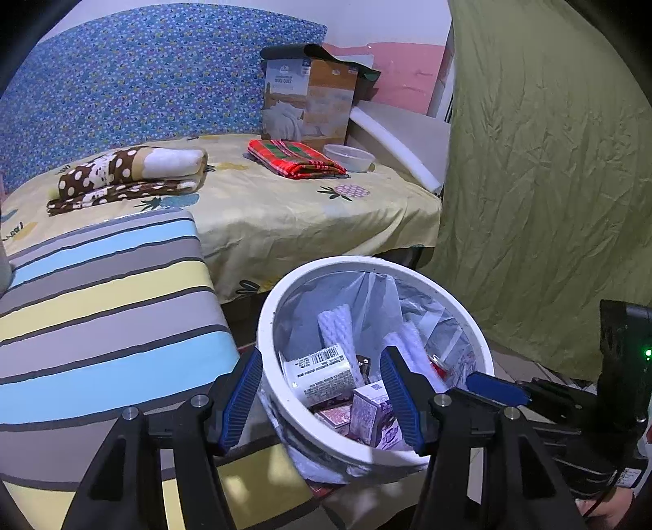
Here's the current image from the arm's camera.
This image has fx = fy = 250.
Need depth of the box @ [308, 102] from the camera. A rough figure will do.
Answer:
88 centimeters, roughly.
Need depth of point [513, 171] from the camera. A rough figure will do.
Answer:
64 centimeters, roughly.
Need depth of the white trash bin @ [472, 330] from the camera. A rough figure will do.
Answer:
25 centimeters, roughly.
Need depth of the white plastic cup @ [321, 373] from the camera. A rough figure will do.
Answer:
21 centimeters, roughly.
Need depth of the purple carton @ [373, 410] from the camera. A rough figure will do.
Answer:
20 centimeters, roughly.
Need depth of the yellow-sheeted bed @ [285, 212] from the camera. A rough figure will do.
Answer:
55 centimeters, roughly.
